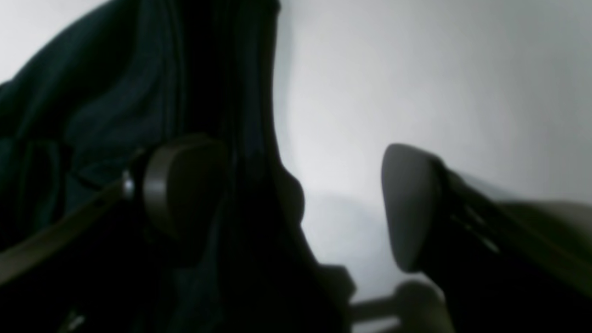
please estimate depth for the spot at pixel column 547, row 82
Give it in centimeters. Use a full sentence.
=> The spot at pixel column 547, row 82 has a depth from the camera of 10.2 centimeters.
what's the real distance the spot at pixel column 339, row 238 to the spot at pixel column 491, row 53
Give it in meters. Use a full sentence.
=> As the crow flies, the spot at pixel column 339, row 238 to the spot at pixel column 491, row 53 is 0.087 meters.
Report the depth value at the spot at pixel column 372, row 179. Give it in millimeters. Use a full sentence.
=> The spot at pixel column 372, row 179 appears at a camera distance of 118 millimeters.
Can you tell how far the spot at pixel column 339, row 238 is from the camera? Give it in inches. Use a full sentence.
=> From the viewpoint of this photo, the spot at pixel column 339, row 238 is 4.7 inches away.
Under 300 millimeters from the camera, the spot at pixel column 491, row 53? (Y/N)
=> Y
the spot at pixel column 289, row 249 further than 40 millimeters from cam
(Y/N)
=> Y
